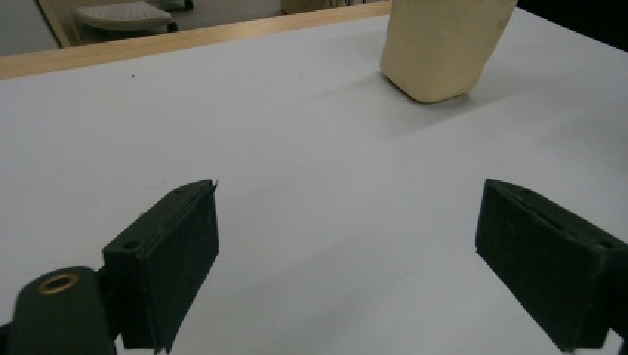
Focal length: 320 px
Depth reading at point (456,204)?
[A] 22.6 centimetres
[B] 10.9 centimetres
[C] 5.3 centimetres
A
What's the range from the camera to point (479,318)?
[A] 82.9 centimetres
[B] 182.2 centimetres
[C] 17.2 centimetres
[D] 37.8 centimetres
C
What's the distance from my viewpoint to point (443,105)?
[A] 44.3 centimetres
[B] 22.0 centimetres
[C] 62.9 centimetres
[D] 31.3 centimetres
D
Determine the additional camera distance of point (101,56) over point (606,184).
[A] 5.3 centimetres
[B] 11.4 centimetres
B
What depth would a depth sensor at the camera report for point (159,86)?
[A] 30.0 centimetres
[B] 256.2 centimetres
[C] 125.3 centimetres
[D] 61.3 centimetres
A
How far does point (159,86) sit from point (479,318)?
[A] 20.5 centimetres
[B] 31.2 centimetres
B
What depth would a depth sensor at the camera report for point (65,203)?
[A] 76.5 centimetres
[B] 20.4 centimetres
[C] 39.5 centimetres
B
